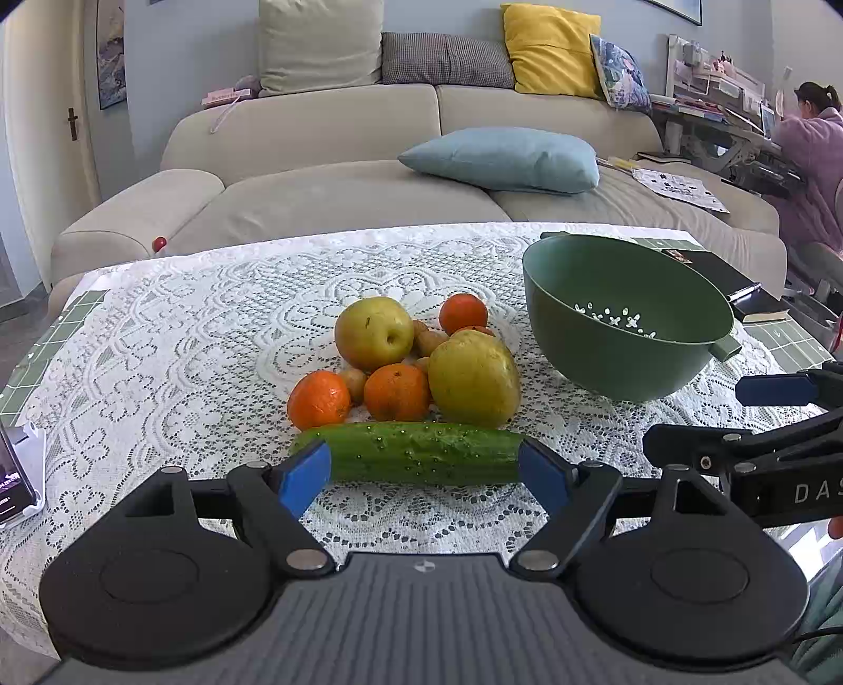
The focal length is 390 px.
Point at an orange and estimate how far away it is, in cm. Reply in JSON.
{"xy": [320, 400], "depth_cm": 25.1}
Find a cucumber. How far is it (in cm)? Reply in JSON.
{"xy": [390, 450], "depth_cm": 22.1}
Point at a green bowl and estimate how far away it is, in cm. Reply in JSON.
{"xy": [575, 276], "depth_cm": 38.8}
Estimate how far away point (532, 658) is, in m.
0.039
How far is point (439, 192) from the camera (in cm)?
77.6
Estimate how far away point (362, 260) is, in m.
0.511
